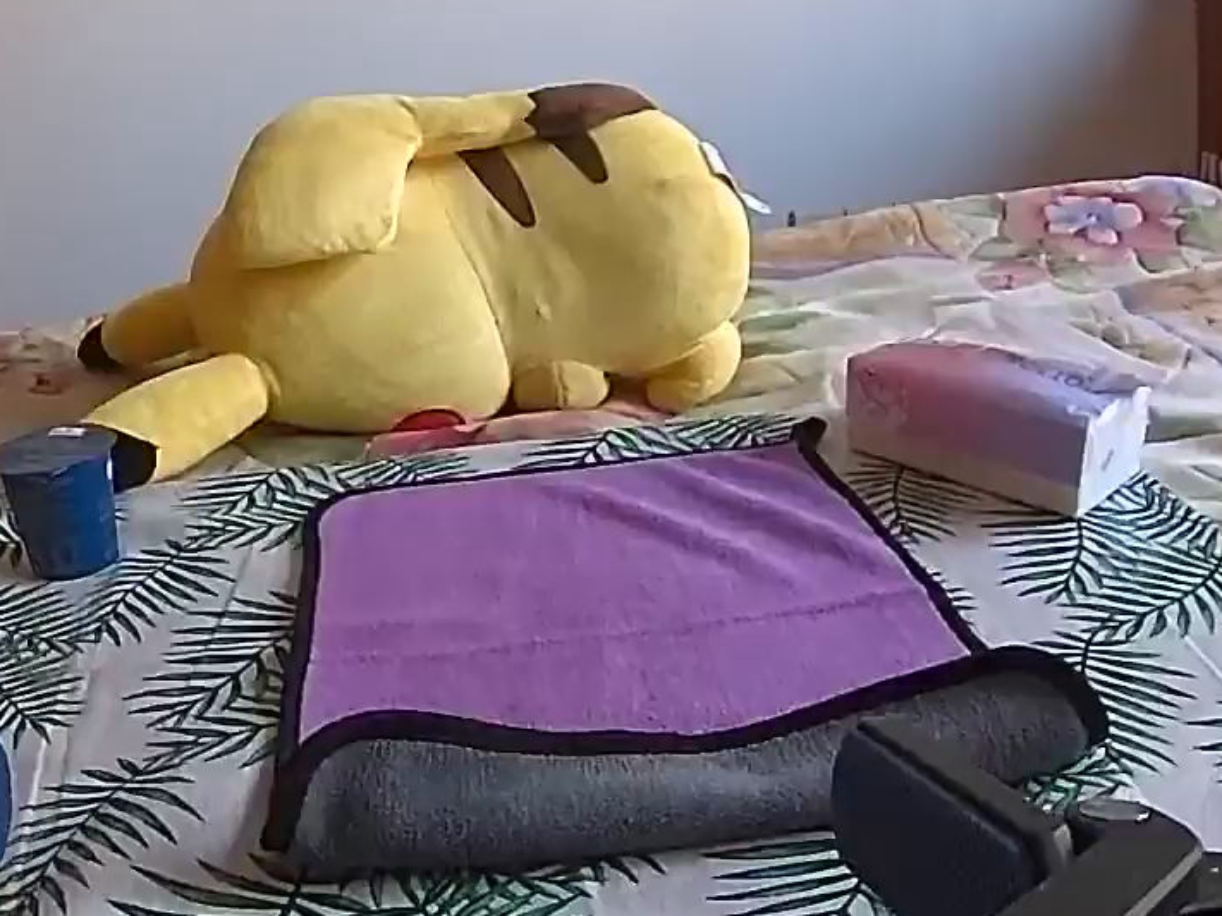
Operator: If you need the shorter item, which of the yellow plush toy or the rectangular paper tissue pack should you not choose?
A) the rectangular paper tissue pack
B) the yellow plush toy
Robot: B
Operator: Would you advise leaving a bigger empty area for the yellow plush toy than for the rectangular paper tissue pack on a desk?
A) no
B) yes
Robot: B
Operator: Which side should I shove the rectangular paper tissue pack from, right or left, so it slides out of the frame across the more distant side edge?
A) right
B) left
Robot: A
Operator: Suppose the photo is turned upside down. Does the yellow plush toy end up nearer the bottom than the rectangular paper tissue pack?
A) yes
B) no
Robot: A
Operator: If a divider were set up midway between the rectangular paper tissue pack and the yellow plush toy, which compartment would the yellow plush toy end up in, from the camera's view: left or right?
A) left
B) right
Robot: A
